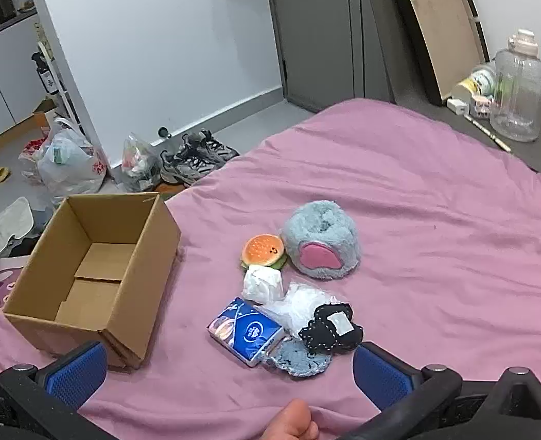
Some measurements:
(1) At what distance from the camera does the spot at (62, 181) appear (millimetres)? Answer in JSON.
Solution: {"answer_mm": 1225}
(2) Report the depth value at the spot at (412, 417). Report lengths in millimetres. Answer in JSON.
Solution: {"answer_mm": 67}
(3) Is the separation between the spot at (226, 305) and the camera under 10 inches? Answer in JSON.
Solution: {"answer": false}
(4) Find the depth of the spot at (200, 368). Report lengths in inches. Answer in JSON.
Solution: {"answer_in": 14.2}
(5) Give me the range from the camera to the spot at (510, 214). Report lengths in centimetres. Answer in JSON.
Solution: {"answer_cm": 44.9}
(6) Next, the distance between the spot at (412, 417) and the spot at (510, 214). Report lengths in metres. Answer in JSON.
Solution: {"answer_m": 0.488}
